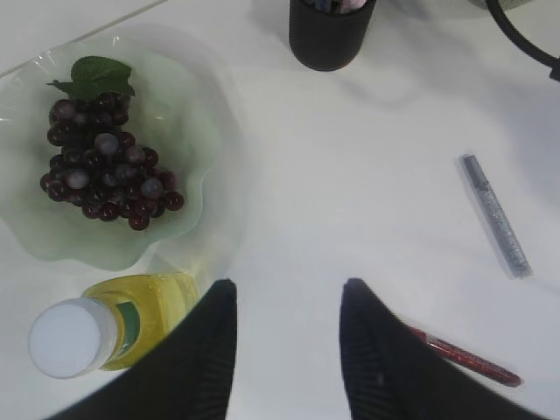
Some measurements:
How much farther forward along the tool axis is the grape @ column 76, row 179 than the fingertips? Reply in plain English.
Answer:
The gripper's remaining advance to be level with the grape @ column 76, row 179 is 0.245 meters.
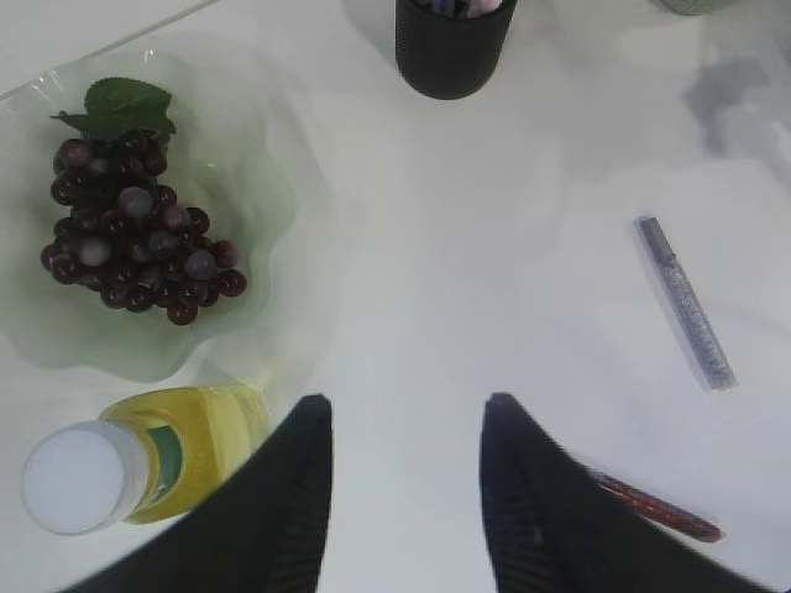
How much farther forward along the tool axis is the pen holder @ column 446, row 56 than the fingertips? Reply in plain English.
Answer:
The gripper's remaining advance to be level with the pen holder @ column 446, row 56 is 0.335 meters.
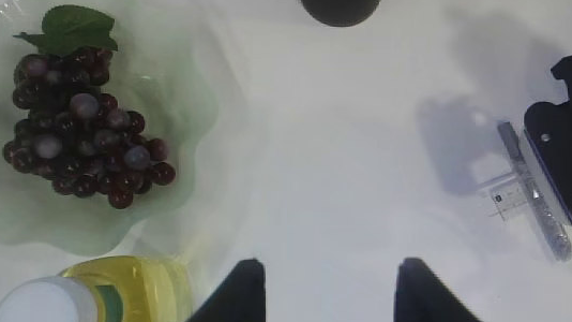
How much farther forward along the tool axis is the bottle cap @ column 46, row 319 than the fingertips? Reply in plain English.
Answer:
The gripper's remaining advance to be level with the bottle cap @ column 46, row 319 is 0.095 meters.
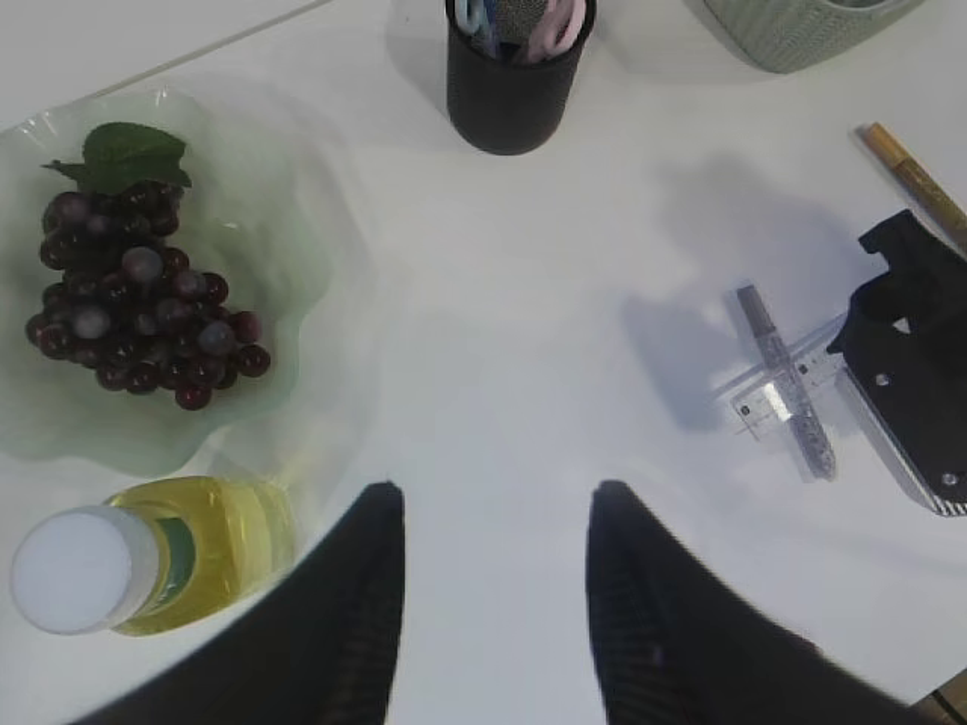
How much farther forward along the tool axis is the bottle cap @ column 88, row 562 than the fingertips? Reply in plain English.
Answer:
The gripper's remaining advance to be level with the bottle cap @ column 88, row 562 is 0.096 meters.
